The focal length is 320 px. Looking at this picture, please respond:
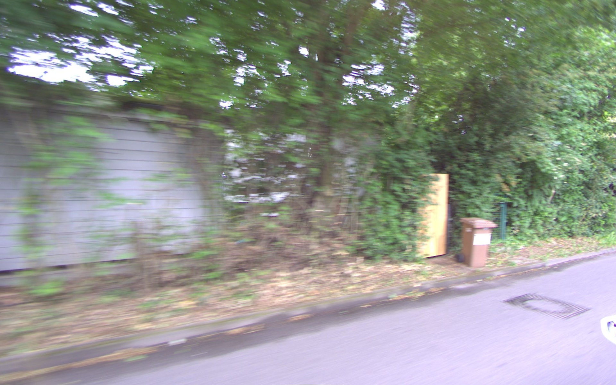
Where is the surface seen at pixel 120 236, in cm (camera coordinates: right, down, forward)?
(-257, 55, 428)

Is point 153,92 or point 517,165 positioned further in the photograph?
point 517,165

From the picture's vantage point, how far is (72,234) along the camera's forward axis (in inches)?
157

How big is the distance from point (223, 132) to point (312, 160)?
184cm

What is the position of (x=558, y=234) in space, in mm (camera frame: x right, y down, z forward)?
(7651, 1180, 9738)

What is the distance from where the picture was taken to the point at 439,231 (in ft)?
22.8

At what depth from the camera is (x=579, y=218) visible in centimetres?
980

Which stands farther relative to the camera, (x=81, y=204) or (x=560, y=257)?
(x=560, y=257)

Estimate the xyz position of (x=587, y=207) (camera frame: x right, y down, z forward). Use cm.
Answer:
(856, 37, 974)

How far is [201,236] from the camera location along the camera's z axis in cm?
401

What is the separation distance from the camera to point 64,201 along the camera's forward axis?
405 centimetres

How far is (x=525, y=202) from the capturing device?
8.26m

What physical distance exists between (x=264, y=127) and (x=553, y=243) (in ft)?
28.2

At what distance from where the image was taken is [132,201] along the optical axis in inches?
172

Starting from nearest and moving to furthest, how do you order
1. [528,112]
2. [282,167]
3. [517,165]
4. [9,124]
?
[9,124]
[282,167]
[528,112]
[517,165]

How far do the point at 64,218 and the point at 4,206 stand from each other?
58 centimetres

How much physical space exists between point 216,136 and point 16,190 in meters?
2.08

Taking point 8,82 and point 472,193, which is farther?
point 472,193

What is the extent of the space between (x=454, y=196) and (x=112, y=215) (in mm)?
6393

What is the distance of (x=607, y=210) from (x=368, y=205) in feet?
36.7

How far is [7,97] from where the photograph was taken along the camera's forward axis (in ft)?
9.59

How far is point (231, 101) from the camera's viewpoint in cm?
373

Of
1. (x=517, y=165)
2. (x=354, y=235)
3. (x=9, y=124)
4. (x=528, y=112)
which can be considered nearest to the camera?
(x=9, y=124)
